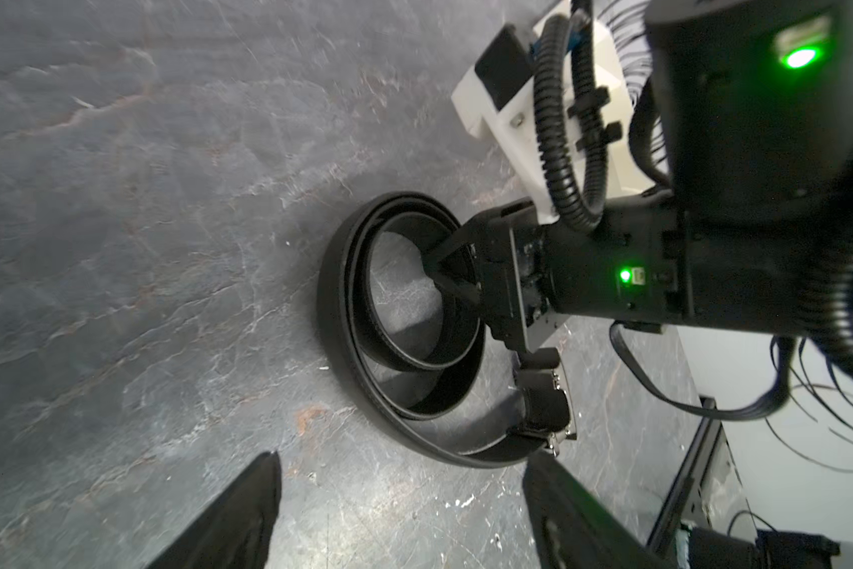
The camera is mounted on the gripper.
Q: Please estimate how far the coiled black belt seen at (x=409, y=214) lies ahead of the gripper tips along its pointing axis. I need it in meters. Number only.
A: 0.157
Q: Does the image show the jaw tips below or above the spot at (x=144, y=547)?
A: above
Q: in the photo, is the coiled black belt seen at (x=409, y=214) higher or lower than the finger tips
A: higher
